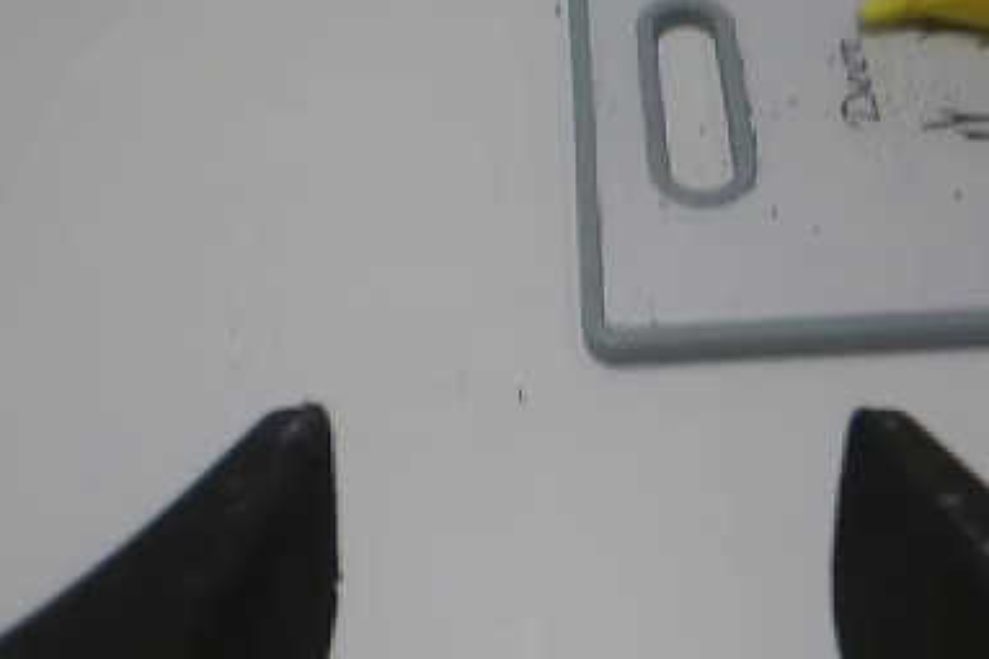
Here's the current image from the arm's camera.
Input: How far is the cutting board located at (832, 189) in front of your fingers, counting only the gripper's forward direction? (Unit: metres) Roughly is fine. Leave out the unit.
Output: 0.33
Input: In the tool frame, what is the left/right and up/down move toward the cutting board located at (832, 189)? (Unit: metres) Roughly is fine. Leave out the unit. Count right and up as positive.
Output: 0.09, -0.10
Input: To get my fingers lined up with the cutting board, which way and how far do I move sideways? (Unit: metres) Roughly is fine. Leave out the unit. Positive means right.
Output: 0.09
